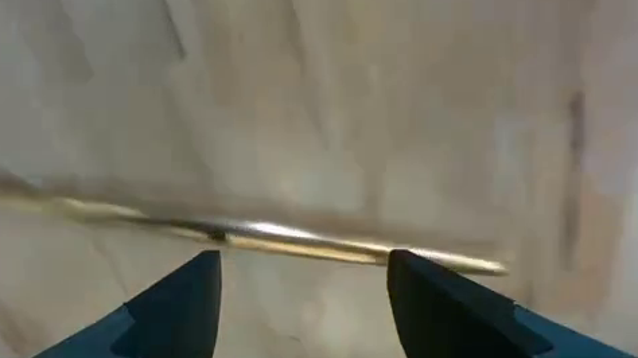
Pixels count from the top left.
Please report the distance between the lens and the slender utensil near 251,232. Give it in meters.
0.115m
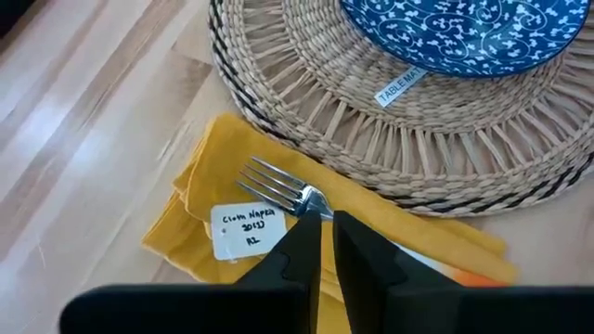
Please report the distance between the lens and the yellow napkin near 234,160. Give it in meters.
0.201m
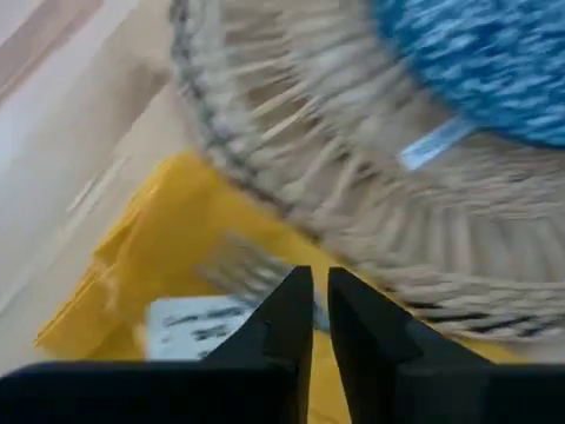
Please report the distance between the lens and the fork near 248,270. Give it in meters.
0.174m
